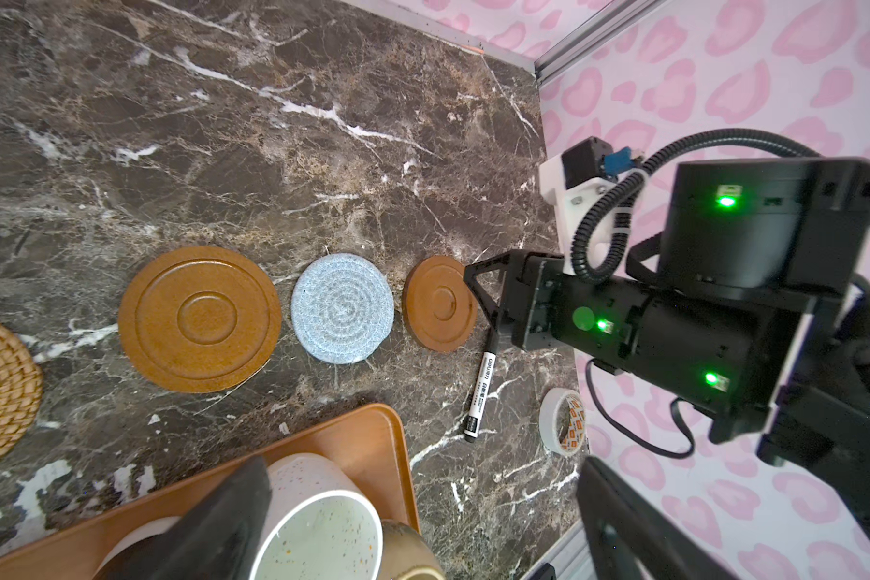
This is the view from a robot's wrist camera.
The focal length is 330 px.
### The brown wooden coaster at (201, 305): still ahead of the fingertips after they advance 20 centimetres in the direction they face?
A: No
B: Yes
A: No

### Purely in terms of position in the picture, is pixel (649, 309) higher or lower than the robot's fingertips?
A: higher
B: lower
A: higher

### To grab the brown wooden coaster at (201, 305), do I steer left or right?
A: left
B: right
A: left

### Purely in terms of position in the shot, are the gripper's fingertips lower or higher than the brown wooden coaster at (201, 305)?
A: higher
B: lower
B: lower

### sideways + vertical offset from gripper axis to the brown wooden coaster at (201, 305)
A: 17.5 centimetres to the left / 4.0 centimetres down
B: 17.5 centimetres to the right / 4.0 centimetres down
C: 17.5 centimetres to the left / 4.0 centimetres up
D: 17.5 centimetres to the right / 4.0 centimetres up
A: 17.5 centimetres to the left / 4.0 centimetres down

